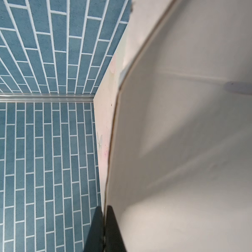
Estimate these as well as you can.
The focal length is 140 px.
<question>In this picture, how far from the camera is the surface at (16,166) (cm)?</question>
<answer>56.6cm.</answer>
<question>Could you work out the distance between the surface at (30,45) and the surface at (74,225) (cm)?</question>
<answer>70.2cm.</answer>
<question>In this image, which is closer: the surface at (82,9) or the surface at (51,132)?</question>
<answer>The surface at (82,9).</answer>
